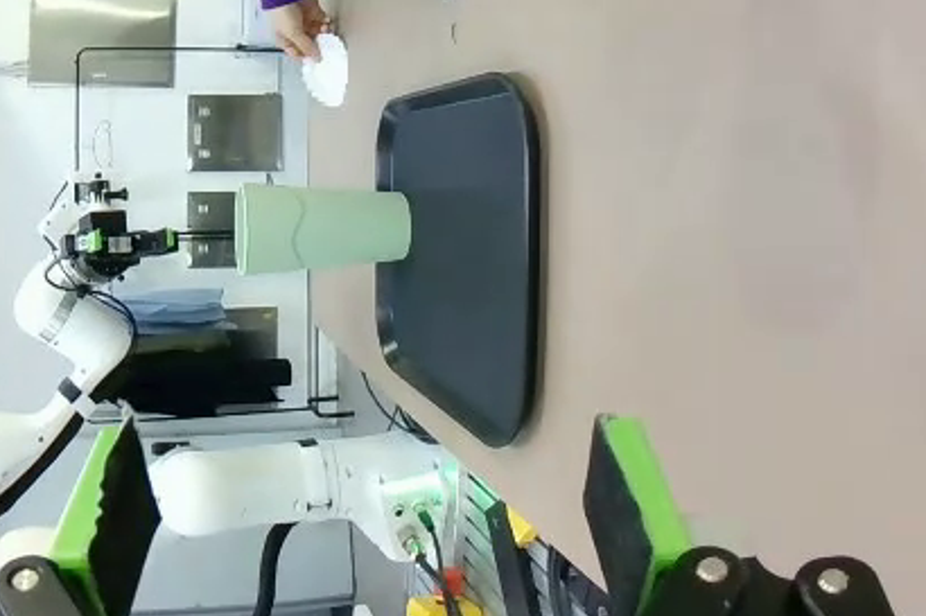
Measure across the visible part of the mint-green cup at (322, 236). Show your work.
Physical span ≈ 7.0 cm
Opposite edges: (322, 190), (322, 267)
Span in the image = 267 - 190 = 77 px
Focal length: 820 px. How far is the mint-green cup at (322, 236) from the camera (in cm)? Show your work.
Distance from the camera = focal length · physical span / span in the image = 820 · 7.0 / 77 = 74.5 cm
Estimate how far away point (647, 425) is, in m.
0.405
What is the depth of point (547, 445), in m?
0.514
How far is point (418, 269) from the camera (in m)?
0.745
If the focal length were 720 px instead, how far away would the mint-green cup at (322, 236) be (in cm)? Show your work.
Distance from the camera = focal length · physical span / span in the image = 720 · 7.0 / 77 = 65.5 cm
